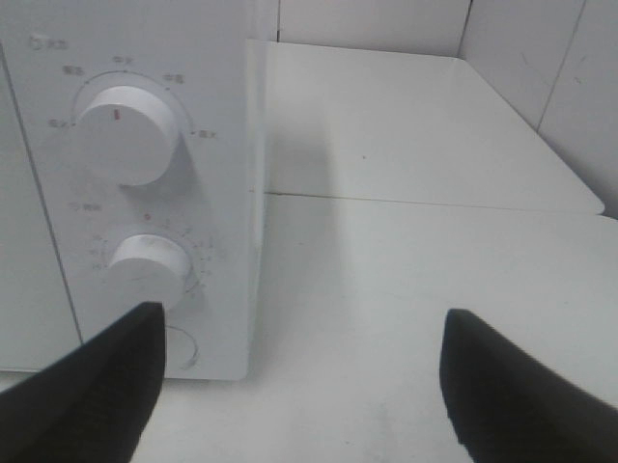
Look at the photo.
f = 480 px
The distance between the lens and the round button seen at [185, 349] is 0.275 metres.
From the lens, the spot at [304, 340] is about 0.342 metres away.
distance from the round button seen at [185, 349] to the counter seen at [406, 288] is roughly 0.193 metres
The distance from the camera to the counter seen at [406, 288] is 0.396 metres.
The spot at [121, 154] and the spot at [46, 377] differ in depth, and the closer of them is the spot at [46, 377].
